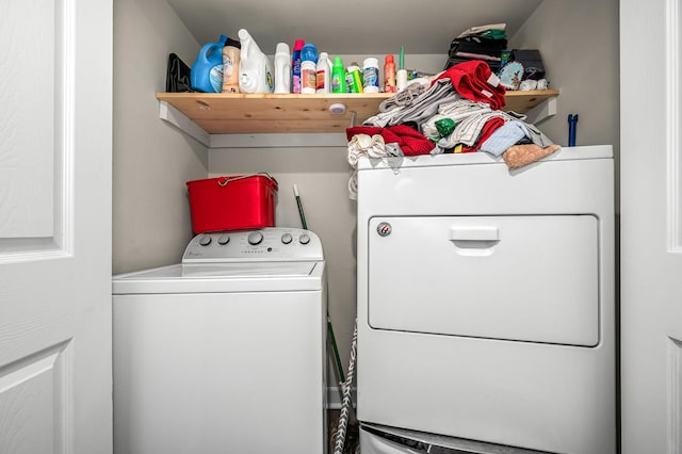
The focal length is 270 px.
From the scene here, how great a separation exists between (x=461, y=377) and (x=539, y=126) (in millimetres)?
1455

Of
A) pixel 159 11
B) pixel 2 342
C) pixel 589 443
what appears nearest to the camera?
pixel 2 342

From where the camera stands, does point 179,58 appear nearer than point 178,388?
No

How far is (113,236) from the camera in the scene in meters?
1.09

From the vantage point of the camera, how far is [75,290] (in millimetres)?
688

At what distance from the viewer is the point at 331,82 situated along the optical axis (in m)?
1.45

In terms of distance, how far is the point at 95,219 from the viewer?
2.48 feet

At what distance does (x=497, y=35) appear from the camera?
150 cm

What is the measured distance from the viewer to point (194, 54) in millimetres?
1742

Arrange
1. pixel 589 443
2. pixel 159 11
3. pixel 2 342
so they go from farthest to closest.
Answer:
pixel 159 11, pixel 589 443, pixel 2 342

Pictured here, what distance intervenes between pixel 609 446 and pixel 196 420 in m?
1.32

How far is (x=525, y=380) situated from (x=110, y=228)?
1.40 meters

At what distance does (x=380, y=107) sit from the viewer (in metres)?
1.25

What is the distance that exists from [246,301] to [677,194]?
1.19m

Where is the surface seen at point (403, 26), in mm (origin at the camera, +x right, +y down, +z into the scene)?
(366, -1179, 1597)

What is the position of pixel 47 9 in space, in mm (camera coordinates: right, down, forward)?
(-658, -489, 610)

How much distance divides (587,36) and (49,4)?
1918mm

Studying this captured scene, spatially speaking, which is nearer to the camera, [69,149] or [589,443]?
[69,149]

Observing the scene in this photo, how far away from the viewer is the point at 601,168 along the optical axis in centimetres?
86

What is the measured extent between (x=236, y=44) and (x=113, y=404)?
168cm

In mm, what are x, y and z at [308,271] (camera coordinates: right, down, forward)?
(-131, 178, 1093)

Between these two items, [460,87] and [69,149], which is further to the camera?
[460,87]

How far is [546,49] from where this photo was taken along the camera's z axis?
1.46 m
